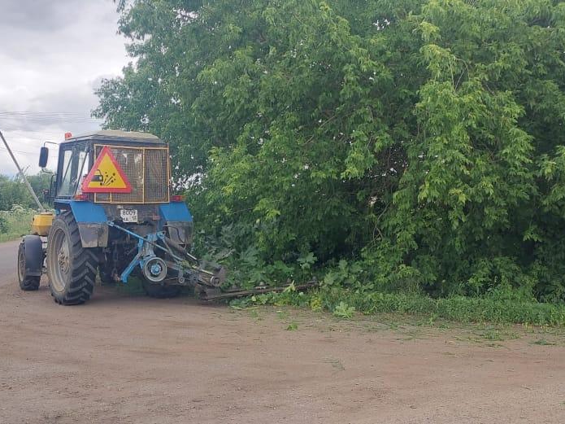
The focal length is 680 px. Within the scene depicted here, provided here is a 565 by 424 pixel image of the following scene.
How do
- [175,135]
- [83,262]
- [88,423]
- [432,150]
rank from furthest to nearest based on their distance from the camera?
[175,135] > [83,262] > [432,150] > [88,423]

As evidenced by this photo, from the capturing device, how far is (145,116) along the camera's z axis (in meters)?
15.2

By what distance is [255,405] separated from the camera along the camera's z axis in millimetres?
5283

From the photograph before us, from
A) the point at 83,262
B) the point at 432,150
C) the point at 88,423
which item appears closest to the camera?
the point at 88,423

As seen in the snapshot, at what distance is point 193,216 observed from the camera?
40.7 feet

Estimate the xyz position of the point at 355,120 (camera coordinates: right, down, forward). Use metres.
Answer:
(1.04, -1.31, 9.66)

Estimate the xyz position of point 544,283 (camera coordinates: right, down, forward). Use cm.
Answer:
(386, 105, 1004)

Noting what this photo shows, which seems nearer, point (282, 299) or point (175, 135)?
point (282, 299)

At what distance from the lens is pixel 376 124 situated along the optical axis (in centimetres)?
945

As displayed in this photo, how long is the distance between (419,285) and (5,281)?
340 inches

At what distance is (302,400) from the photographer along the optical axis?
5385 millimetres

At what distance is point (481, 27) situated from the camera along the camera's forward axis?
357 inches

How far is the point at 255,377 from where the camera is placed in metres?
6.12

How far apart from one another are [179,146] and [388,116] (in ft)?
15.8

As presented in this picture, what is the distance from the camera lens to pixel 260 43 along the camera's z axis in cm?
1111

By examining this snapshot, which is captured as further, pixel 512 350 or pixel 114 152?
pixel 114 152

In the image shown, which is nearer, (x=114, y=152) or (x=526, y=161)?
(x=526, y=161)

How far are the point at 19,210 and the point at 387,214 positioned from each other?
36170 mm

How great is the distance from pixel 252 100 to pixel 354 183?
2087 mm

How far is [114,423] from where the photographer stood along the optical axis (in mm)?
4873

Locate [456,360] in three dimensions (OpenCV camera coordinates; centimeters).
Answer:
(172, 146, 672)

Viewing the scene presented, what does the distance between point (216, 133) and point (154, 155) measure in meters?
1.29

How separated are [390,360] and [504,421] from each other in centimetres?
195
